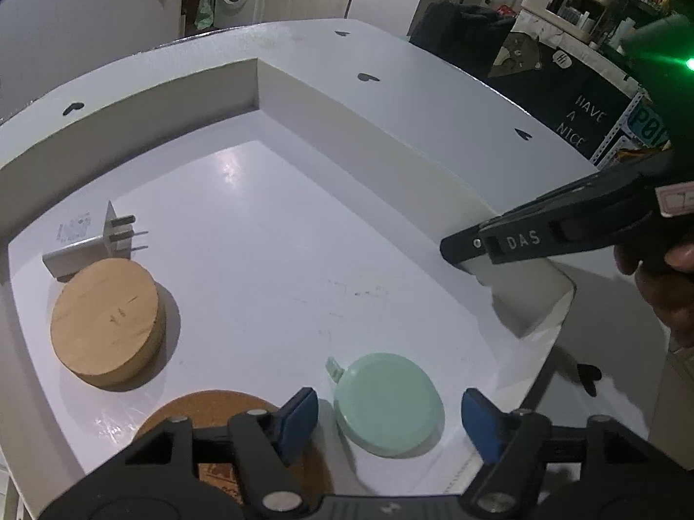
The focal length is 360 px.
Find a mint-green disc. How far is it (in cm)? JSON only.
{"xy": [390, 404], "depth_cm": 16.1}
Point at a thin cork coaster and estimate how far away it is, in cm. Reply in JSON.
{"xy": [215, 406], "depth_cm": 14.4}
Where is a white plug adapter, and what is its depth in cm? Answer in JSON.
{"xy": [87, 243], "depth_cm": 14.5}
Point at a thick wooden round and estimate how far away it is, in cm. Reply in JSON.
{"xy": [105, 321], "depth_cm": 13.5}
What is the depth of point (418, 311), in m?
0.210
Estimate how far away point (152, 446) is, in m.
0.075
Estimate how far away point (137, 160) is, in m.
0.211
